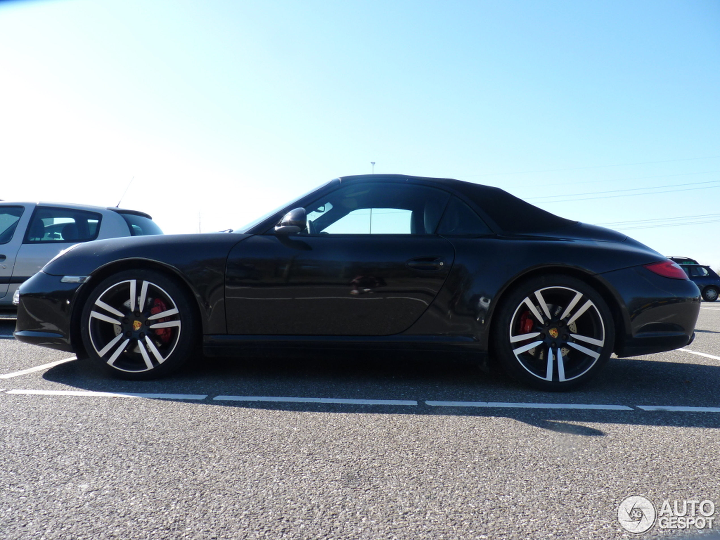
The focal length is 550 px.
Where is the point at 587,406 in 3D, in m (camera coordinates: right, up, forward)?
(1.28, -0.77, 3.08)

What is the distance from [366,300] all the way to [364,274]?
0.16 metres

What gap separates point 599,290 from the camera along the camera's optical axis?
11.7 feet

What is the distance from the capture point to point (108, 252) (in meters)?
3.66

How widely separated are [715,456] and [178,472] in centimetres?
216

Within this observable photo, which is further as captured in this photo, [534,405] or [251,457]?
[534,405]

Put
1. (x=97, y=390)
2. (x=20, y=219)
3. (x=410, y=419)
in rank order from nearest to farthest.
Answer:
(x=410, y=419) < (x=97, y=390) < (x=20, y=219)

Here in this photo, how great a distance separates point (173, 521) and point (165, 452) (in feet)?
2.07

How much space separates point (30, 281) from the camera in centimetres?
378

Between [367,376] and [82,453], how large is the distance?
78.4 inches

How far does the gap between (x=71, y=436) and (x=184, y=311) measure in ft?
4.11

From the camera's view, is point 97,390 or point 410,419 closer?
point 410,419

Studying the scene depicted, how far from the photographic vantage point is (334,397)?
3.19 m

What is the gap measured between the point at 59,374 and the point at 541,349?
126 inches

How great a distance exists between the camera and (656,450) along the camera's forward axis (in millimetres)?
2334

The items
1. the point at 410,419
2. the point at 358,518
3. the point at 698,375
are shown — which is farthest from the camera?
the point at 698,375

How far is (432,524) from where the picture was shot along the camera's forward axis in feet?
5.38

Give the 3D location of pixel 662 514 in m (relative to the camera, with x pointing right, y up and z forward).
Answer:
(0.96, -0.77, 1.73)

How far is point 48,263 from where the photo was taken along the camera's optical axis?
3.78 metres

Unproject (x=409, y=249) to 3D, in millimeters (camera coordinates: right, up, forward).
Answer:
(319, 136, 3555)

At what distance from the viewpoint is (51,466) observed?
2.05 meters

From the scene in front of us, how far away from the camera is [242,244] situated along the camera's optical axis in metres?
3.61

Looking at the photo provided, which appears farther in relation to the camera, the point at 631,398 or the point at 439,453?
the point at 631,398
